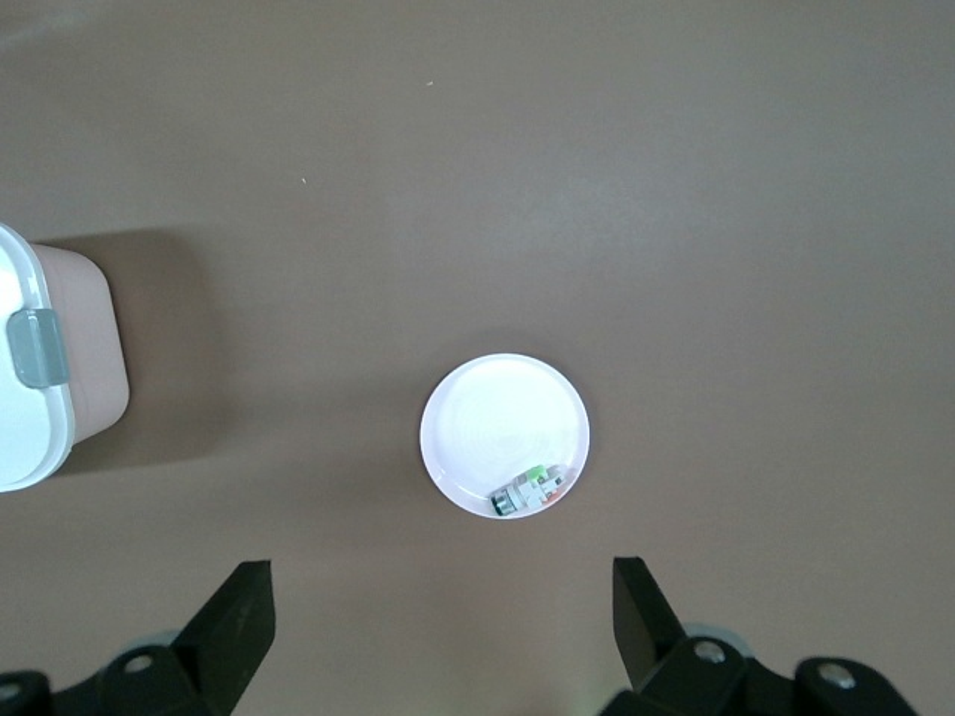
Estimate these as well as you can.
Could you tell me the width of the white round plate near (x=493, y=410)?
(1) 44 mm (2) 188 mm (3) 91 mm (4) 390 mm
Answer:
2
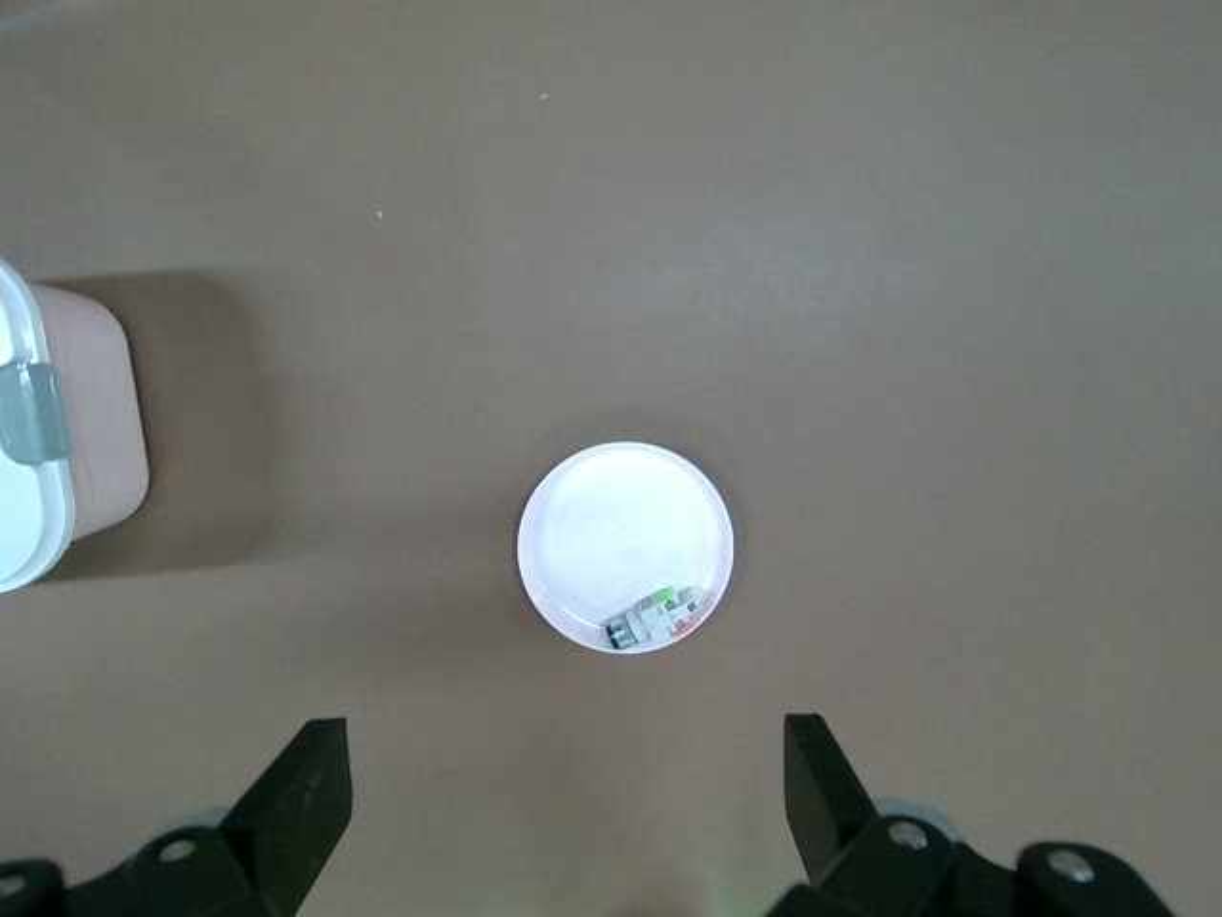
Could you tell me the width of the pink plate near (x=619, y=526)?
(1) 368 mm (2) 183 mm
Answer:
2
